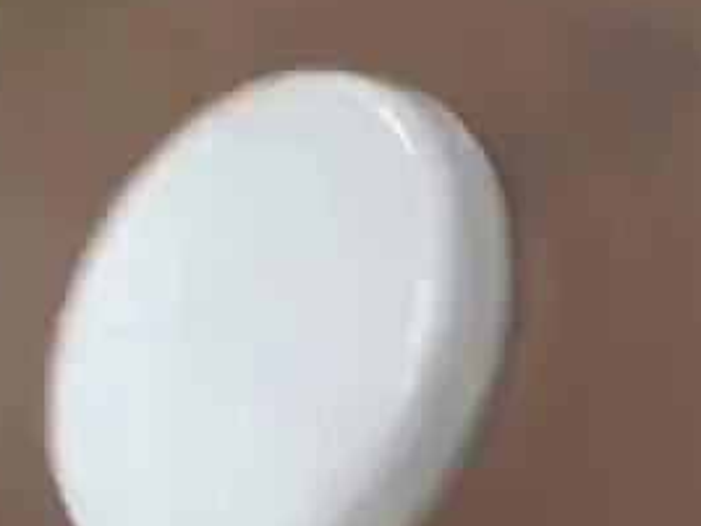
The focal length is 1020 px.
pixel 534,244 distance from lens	28 cm
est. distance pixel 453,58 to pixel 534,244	8 cm
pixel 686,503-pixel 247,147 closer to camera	Pixel 686,503
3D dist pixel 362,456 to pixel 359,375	2 cm
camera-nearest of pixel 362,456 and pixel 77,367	Pixel 362,456
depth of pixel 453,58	34 cm
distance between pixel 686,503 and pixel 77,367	22 cm
